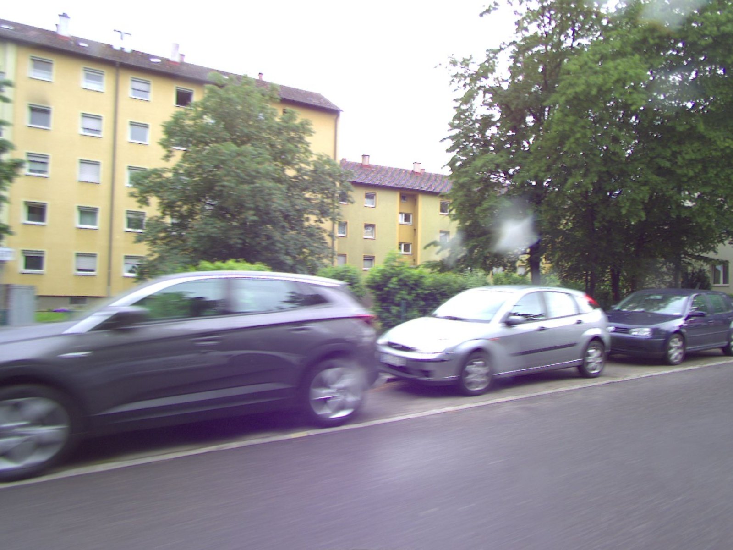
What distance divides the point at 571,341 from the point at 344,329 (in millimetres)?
4248

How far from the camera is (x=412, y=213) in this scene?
43.1 meters

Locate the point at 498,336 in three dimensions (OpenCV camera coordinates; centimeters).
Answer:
(186, 84, 637)

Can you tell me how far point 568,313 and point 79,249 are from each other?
2892 cm

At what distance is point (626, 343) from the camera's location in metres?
8.98

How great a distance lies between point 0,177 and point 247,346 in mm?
15749

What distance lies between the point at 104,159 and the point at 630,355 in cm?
2992

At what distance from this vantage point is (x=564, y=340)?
23.4 feet

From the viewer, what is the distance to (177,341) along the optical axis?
394 centimetres

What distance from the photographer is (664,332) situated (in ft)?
28.8

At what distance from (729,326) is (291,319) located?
10611 millimetres

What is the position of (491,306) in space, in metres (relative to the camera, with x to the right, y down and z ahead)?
(2.21, 0.53, 7.99)

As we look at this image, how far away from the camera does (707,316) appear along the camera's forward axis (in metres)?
9.65

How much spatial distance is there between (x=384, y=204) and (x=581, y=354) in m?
34.7

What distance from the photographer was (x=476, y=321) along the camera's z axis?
622cm

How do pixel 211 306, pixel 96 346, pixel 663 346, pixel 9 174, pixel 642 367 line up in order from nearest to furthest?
pixel 96 346, pixel 211 306, pixel 642 367, pixel 663 346, pixel 9 174

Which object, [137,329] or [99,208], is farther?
[99,208]

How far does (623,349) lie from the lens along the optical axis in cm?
895

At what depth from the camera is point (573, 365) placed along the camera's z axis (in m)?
7.51

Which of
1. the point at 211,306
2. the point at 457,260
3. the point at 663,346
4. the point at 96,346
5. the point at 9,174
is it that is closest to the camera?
the point at 96,346

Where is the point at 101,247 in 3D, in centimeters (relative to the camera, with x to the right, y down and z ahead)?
(-1639, -165, 2782)
